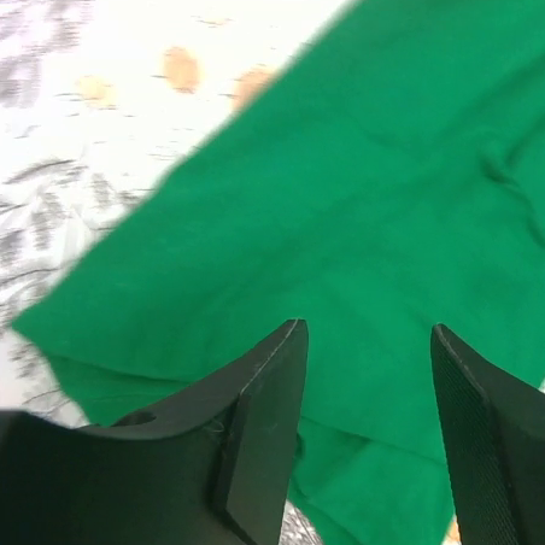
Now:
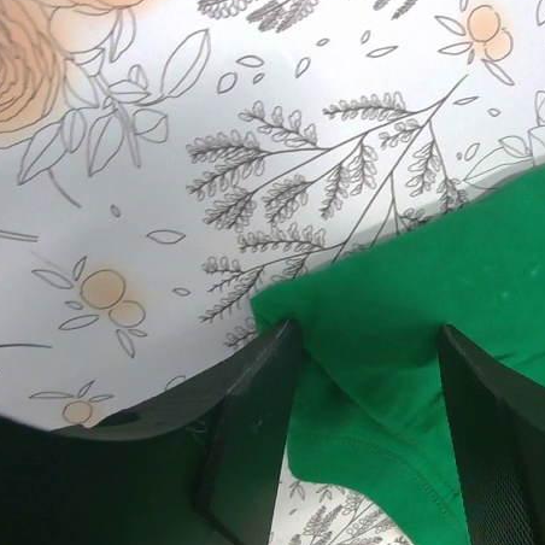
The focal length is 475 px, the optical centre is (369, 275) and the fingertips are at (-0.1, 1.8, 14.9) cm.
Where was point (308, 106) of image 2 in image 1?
out of view
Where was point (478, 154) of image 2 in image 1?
[135, 169]
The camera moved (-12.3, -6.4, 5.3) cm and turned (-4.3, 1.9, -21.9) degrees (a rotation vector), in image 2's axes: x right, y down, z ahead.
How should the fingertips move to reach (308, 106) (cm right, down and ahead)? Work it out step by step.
Same point in image 1: out of view, so can't triangulate
Estimated depth ~ 13.7 cm
Right of the camera = (x - centre x) * depth / focal length = (308 - 369) * 13.7 / 475 = -1.8 cm
Down from the camera = (y - centre y) * depth / focal length = (106 - 275) * 13.7 / 475 = -4.9 cm
Offset = (right, down, depth) - fingertips = (-1.8, -4.9, 13.7) - (-0.1, 1.8, 14.9) = (-1.7, -6.7, -1.2) cm
Between the fingers? no
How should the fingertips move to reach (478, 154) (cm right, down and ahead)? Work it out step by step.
Same point in image 1: (135, 169)
Lens distortion: small
With the camera's turn undone = (135, 169) rotated by (4.3, -1.9, 21.9) degrees = (175, 43)
Disparity in x = 175 - 478 = -303 px
Pixels from centre = 175 - 369 = -194 px
Depth = (focal length * move right - pixels from centre * move ahead) / disparity = (475 * (-12.3) - (-194) * 5.3) / (-303) = (-5842.5 - (-1028.2)) / (-303) = -4814.3 / (-303) = 15.9 cm
Right of the camera = (x - centre x) * depth / focal length = (478 - 369) * 15.9 / 475 = 3.6 cm
Down from the camera = (y - centre y) * depth / focal length = (154 - 275) * 15.9 / 475 = -4.1 cm
Offset = (right, down, depth) - fingertips = (3.6, -4.1, 15.9) - (-0.1, 1.8, 14.9) = (3.7, -5.9, 1.0) cm
Between the fingers? no
